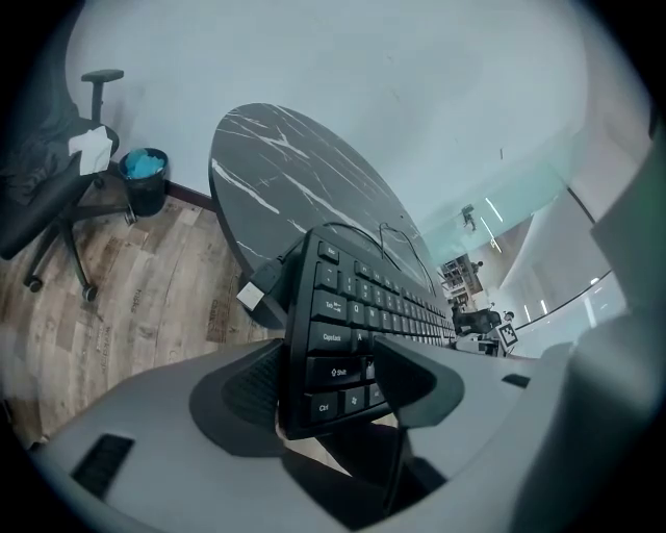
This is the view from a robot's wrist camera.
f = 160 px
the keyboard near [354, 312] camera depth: 11.4 cm
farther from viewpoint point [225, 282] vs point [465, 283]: point [465, 283]
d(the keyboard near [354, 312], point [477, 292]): 473.8 cm
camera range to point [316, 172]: 23.6 cm
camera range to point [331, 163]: 30.4 cm
